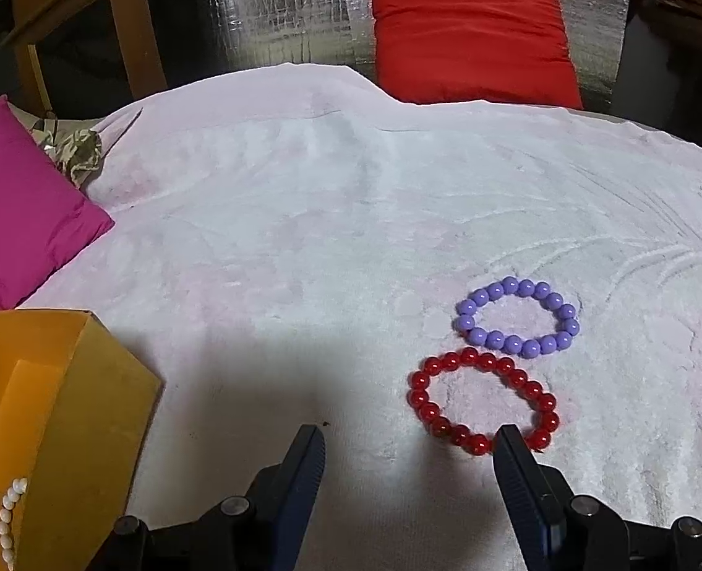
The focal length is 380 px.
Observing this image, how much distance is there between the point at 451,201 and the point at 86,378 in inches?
10.17

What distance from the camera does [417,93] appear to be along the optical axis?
1.964 feet

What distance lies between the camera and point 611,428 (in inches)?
5.22

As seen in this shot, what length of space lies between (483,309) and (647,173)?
301mm

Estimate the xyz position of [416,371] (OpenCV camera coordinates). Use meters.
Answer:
(0.030, 0.040, 0.173)

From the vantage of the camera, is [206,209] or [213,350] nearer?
[213,350]

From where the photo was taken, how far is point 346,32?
758 millimetres

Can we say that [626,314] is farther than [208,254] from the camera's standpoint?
No

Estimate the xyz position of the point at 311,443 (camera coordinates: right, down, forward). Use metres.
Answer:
(-0.013, 0.047, 0.107)

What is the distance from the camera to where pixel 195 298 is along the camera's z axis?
0.240m

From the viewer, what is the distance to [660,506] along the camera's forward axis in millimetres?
99

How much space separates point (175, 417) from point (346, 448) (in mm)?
94

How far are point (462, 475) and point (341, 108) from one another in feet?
1.347

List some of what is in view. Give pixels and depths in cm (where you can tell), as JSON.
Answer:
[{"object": "red cushion", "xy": [469, 35], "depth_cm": 58.0}, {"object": "pale pink towel", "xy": [314, 221], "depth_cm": 28.4}, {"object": "red bead bracelet", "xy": [482, 401]}, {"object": "white pearl strand", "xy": [6, 515]}, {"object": "purple bead bracelet", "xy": [518, 317]}, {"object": "open orange box", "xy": [29, 419]}]

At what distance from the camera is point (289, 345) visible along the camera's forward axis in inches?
7.85

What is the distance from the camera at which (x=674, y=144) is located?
38.0 centimetres

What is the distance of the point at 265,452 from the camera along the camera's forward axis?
6.20 inches
